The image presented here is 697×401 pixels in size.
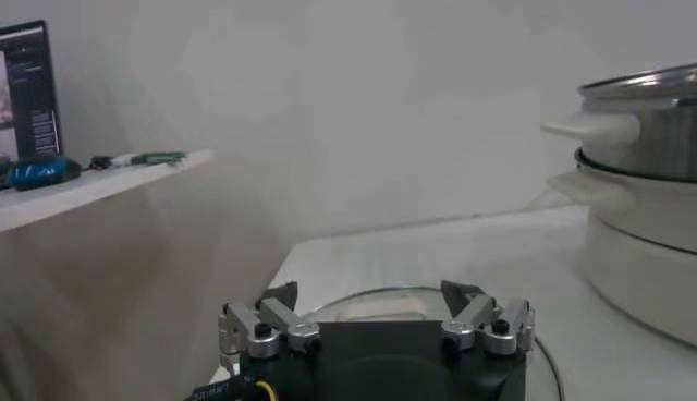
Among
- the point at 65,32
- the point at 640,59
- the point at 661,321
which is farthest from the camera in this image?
the point at 65,32

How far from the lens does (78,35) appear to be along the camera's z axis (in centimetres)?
66.0

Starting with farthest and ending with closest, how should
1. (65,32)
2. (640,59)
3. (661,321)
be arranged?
(65,32) > (640,59) > (661,321)

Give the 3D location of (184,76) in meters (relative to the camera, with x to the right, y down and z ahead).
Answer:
(-0.312, -0.236, 0.662)

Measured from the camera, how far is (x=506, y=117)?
2.039ft

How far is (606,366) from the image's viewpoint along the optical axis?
29.8 cm

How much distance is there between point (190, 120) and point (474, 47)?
53.3cm

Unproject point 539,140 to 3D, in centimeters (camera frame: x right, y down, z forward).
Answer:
(33.0, -11.2, 62.6)

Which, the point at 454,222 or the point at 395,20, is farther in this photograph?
the point at 454,222

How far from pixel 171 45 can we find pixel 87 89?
0.20 metres

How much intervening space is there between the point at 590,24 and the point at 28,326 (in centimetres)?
134.5

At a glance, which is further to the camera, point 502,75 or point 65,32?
point 65,32

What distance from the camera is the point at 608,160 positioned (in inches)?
12.75

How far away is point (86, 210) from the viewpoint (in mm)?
761

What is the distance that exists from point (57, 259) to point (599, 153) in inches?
40.68

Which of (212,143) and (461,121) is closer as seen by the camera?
(461,121)

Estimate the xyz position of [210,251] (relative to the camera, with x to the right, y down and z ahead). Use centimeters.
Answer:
(-29.9, 10.0, 75.6)

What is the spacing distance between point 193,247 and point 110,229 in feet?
0.62

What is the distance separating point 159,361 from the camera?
85.4cm

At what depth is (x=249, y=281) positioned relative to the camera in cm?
76.7

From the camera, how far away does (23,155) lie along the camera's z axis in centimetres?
59.3

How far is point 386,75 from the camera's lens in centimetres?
62.4

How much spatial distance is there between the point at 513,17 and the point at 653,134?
0.39 metres
